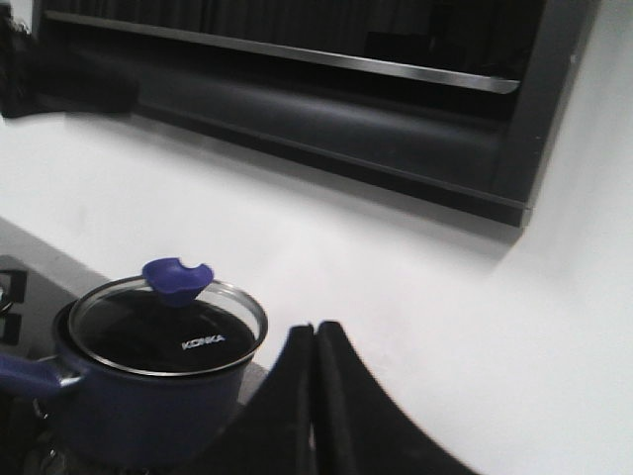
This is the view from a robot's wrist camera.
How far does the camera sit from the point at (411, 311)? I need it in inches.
It's roughly 23.4 inches from the lens.
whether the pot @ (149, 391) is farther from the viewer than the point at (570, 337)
No.
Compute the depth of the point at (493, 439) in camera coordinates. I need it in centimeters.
The camera is 55.5 centimeters from the point at (493, 439).
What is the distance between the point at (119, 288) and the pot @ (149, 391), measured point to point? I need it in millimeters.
About 145 millimeters apart.
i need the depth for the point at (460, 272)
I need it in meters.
It's roughly 0.565 meters from the lens.
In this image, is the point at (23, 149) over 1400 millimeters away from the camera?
No.
